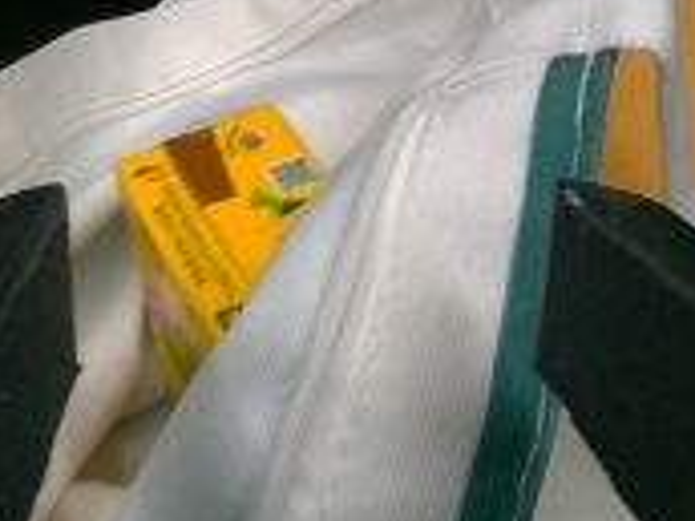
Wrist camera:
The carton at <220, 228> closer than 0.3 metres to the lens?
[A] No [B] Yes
[B] Yes
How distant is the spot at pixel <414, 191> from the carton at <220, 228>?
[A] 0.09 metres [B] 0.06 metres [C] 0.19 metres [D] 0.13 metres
[B] 0.06 metres
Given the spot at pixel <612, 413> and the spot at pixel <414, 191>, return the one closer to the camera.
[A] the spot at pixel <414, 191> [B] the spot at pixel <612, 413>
[B] the spot at pixel <612, 413>
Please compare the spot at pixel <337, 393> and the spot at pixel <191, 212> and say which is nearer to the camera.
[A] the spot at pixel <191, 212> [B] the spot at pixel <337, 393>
[B] the spot at pixel <337, 393>
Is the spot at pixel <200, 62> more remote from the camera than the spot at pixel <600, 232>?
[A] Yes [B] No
[A] Yes
